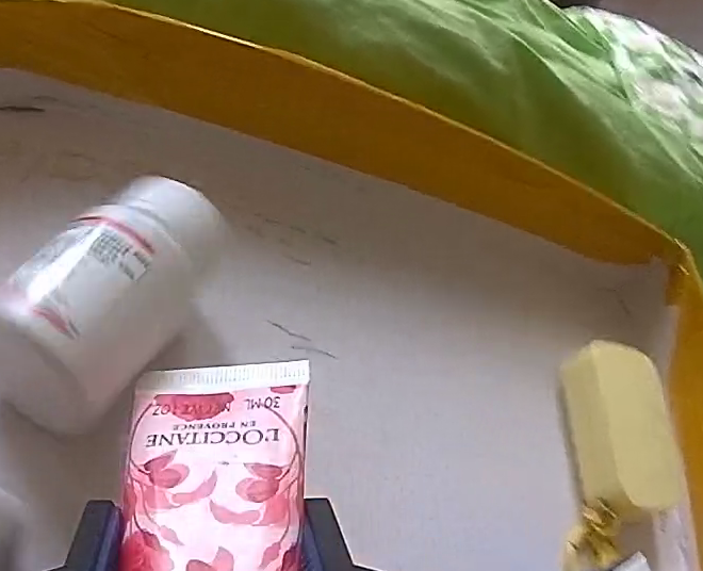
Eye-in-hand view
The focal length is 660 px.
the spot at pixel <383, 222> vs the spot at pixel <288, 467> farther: The spot at pixel <383, 222>
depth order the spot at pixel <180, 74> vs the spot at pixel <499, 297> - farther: The spot at pixel <499, 297>
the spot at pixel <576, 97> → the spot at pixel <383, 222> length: 11.5 cm
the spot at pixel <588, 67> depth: 39.4 cm
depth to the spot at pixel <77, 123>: 18.8 cm
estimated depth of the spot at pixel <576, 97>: 26.9 cm
